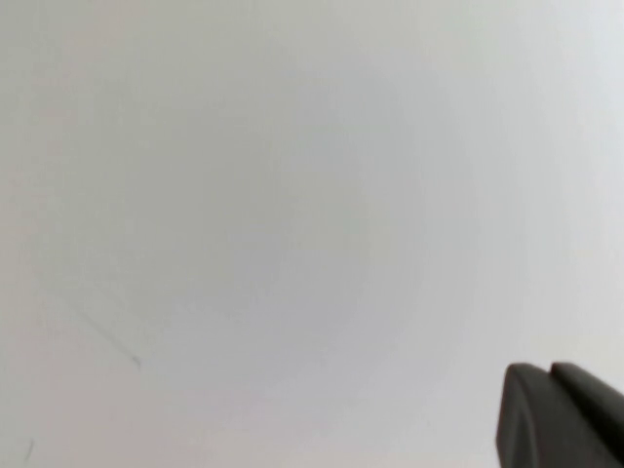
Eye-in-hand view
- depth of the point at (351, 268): 522 mm.
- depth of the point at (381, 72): 487 mm.
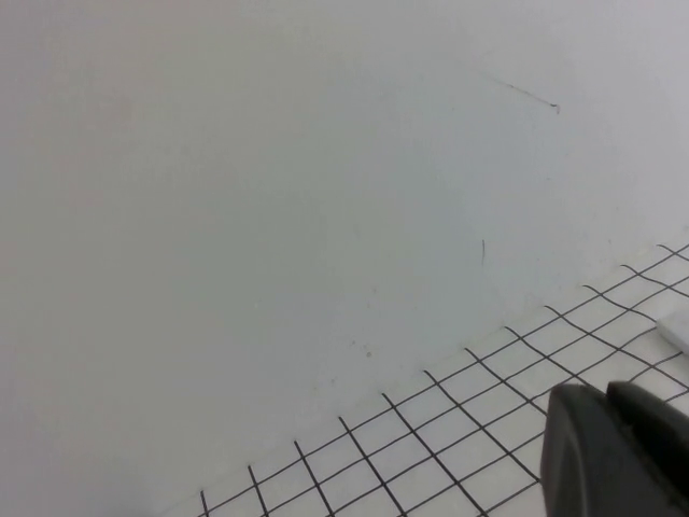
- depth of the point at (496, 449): 559 mm.
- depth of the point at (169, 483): 601 mm.
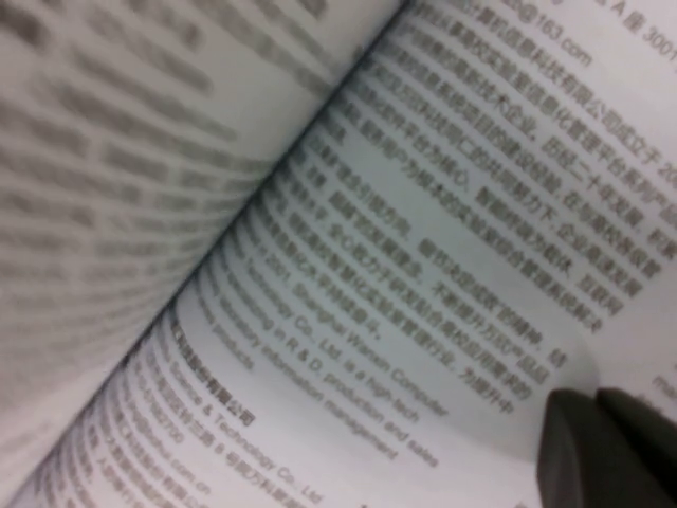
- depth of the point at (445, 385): 126 mm.
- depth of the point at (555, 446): 109 mm.
